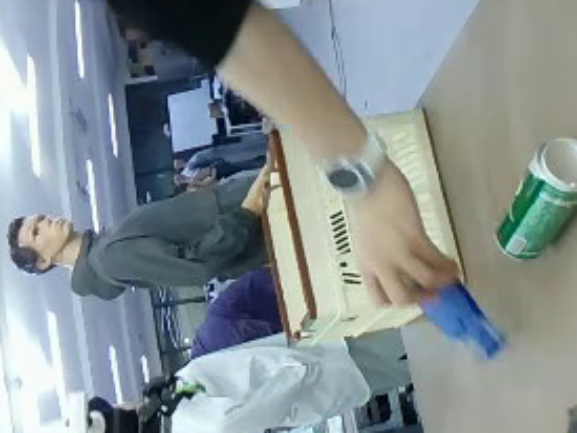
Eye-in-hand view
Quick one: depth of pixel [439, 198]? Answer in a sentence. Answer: As far as I can tell, pixel [439, 198] is 0.94 metres from the camera.
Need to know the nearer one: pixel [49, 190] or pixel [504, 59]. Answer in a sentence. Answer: Looking at pixel [49, 190] and pixel [504, 59], the camera sits closer to pixel [504, 59].
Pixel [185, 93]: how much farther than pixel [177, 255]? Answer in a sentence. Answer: The depth gap between pixel [177, 255] and the farther pixel [185, 93] is 3.18 metres.
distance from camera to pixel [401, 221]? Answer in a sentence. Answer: Pixel [401, 221] is at a depth of 0.76 metres.
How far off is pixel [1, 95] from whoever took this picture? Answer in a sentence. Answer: Seen from the camera, pixel [1, 95] lies at a depth of 4.86 metres.
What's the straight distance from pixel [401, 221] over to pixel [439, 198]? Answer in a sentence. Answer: The distance separating pixel [401, 221] and pixel [439, 198] is roughly 0.20 metres.
